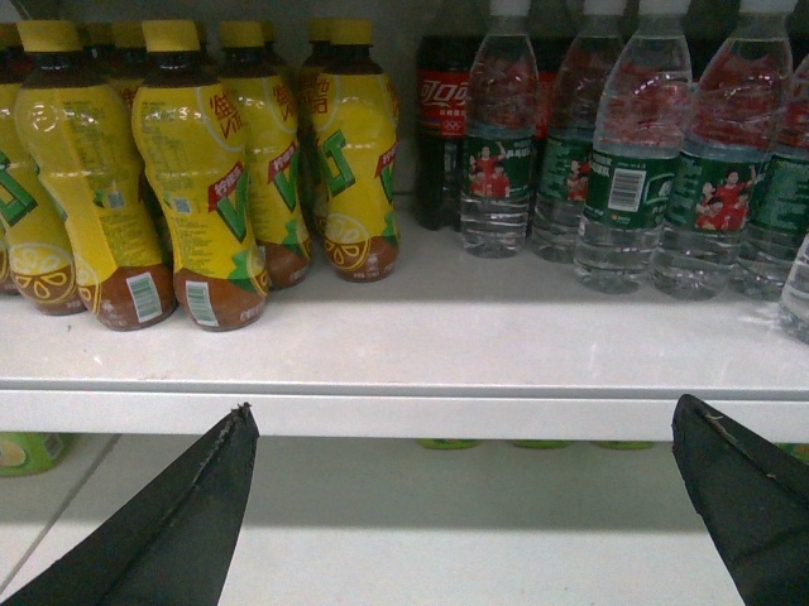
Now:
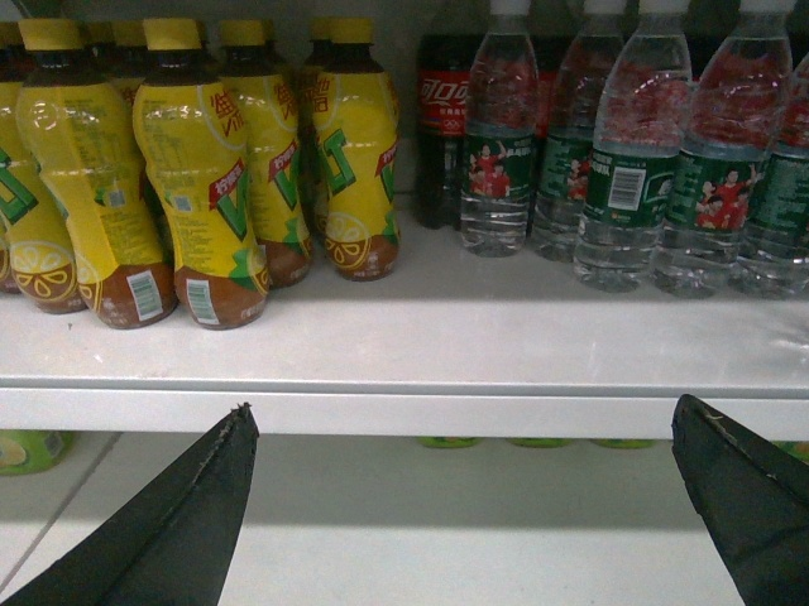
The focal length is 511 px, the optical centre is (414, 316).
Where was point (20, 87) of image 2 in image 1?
[19, 89]
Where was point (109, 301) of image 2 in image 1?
[108, 302]
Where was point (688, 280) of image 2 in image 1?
[688, 282]
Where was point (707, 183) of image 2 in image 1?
[707, 184]
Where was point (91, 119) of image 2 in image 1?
[90, 121]
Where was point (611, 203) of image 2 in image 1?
[611, 205]
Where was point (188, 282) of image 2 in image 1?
[188, 283]
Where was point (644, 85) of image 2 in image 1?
[643, 86]
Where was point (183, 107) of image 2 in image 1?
[183, 109]
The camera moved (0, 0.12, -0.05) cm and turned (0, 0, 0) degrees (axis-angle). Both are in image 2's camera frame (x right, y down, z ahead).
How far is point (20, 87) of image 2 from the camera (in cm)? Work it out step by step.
In image 1: (19, 89)
Lens distortion: small
With the camera's turn undone = (19, 89) rotated by (0, 0, 0) degrees = (19, 89)
Parallax in y = 89 − 87 = 2 px, too small to triangulate
Depth by eye ≈ 31.3 cm
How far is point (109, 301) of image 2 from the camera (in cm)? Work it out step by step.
In image 1: (108, 302)
Lens distortion: small
With the camera's turn undone = (108, 302) rotated by (0, 0, 0) degrees = (108, 302)
Parallax in x = 108 − 109 = -1 px, too small to triangulate
Depth by eye ≈ 36.9 cm
